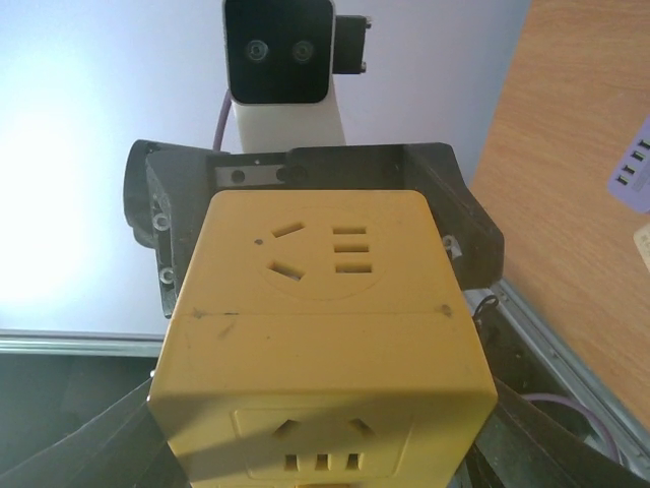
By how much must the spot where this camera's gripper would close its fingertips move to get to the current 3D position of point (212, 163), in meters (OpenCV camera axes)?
(-0.047, -0.067, 0.073)

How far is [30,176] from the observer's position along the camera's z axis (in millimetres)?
608

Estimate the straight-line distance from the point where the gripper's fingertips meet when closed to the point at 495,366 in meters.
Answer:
0.423

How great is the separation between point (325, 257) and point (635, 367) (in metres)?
0.383

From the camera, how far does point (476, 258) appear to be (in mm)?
114

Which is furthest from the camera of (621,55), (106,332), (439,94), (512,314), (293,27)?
(106,332)

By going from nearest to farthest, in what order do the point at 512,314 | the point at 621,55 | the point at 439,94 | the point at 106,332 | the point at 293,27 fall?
the point at 293,27, the point at 621,55, the point at 512,314, the point at 439,94, the point at 106,332

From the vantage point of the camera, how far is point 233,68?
0.158 m

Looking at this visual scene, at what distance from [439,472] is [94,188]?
0.682 meters

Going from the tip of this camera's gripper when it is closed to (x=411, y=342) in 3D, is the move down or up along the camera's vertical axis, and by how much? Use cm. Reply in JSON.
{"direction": "up", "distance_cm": 1.7}

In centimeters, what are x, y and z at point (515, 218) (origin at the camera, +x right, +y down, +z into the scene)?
(24.8, -2.9, 50.9)

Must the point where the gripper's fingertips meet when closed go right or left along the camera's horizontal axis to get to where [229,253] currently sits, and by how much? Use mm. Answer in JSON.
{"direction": "left", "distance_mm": 20}

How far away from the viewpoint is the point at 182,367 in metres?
0.063

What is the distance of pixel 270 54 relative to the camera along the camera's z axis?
157 millimetres

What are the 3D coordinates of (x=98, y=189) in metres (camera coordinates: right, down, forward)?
(-0.355, -0.082, 0.629)

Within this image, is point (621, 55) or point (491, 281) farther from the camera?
point (621, 55)

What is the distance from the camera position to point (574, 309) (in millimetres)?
405

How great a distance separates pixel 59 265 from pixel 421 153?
73.1 centimetres

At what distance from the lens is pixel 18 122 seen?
570mm

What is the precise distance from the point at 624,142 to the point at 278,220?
1.316 feet

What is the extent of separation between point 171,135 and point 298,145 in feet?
1.603

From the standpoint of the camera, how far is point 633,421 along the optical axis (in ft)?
1.108

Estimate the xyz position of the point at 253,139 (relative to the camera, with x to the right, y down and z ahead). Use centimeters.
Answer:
(-3.0, -4.4, 17.5)

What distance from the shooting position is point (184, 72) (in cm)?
55.8

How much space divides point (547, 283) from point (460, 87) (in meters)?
0.326

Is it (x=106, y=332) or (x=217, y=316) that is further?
(x=106, y=332)

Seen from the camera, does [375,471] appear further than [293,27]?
No
